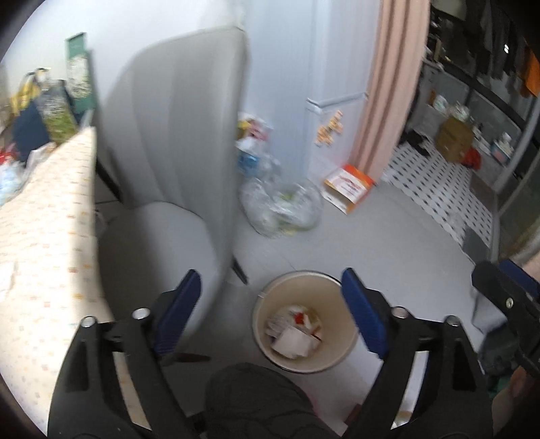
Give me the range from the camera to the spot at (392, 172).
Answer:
137.3 cm.
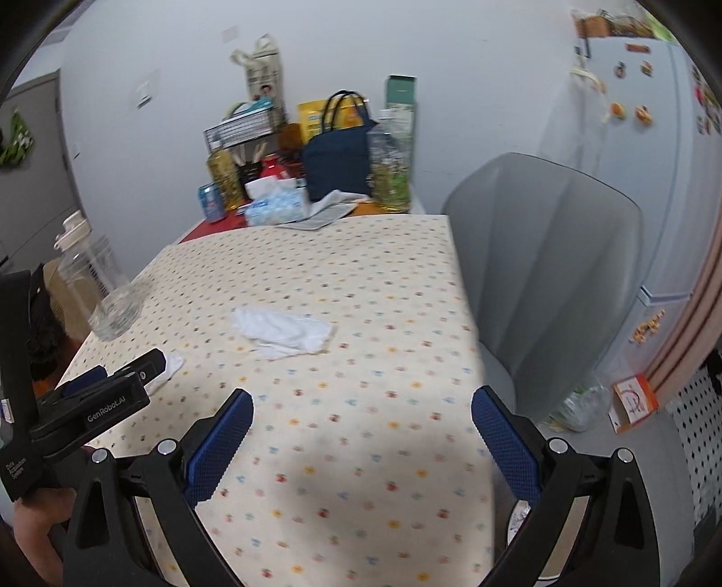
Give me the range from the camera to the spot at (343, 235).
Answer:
51.1 cm.
